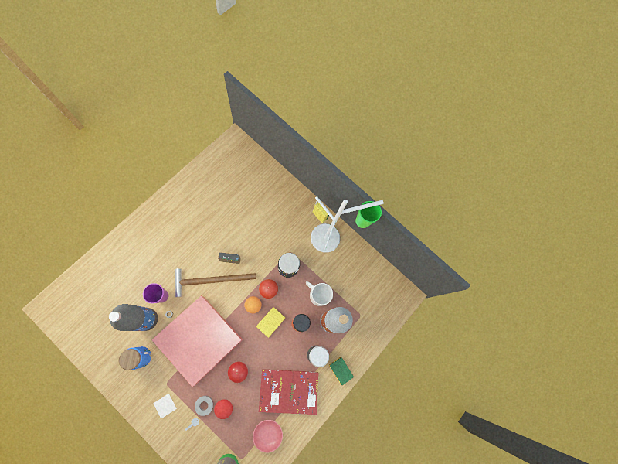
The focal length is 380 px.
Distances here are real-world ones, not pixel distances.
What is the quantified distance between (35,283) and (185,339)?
4.819ft

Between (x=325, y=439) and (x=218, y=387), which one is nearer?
(x=218, y=387)

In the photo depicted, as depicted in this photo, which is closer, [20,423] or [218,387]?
[218,387]

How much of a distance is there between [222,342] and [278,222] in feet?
1.76

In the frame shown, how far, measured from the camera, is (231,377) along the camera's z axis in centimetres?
139.9

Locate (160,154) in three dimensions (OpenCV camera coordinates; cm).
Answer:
(-99.8, -52.1, 255.0)

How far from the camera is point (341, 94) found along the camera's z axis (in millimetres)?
2787

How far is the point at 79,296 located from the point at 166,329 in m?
0.39

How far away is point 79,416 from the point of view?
2.12 m

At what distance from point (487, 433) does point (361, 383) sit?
702 mm

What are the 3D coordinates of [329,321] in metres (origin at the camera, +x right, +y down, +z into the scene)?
(0.070, 0.306, 1.304)

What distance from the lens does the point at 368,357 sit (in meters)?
1.52

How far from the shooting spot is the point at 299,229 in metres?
1.63

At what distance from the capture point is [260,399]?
1424mm

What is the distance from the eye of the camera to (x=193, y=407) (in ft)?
4.65

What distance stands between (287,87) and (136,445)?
2.46 m

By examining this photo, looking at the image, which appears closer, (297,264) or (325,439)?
(297,264)

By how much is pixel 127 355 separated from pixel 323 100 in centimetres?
212.4

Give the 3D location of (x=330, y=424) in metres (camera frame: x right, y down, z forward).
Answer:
(0.124, 1.123, 2.224)

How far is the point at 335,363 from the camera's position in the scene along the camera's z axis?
1.47 metres

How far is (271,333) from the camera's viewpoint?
1.48 metres
